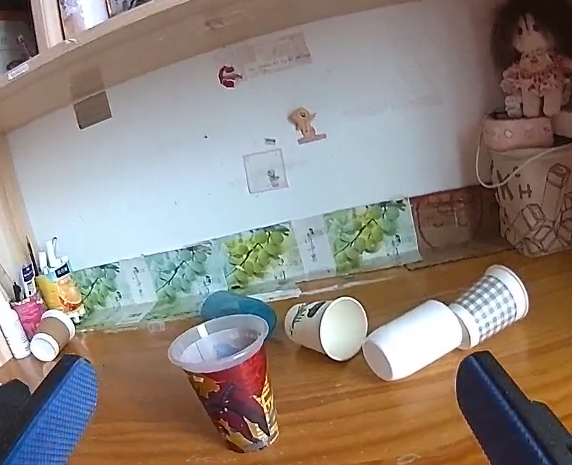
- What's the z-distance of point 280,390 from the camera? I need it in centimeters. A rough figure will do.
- approx. 46 centimeters
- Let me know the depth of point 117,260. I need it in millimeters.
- approx. 854 millimeters
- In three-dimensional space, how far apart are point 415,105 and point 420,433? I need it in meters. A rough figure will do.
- approx. 0.55 meters
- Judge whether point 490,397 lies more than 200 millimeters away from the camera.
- nope
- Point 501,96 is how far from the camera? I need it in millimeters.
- approx. 677 millimeters
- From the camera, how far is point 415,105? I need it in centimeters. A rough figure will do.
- approx. 70 centimeters
